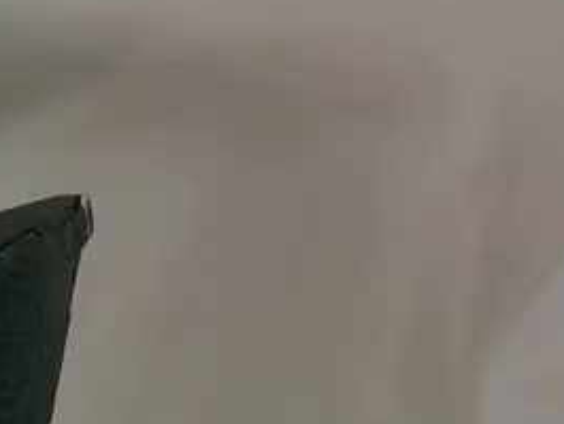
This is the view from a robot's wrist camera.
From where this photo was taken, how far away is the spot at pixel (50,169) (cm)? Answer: Roughly 30.9 cm
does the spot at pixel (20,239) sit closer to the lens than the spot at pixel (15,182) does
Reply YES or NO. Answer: YES
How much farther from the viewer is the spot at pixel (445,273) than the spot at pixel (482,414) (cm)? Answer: Roughly 4.5 cm
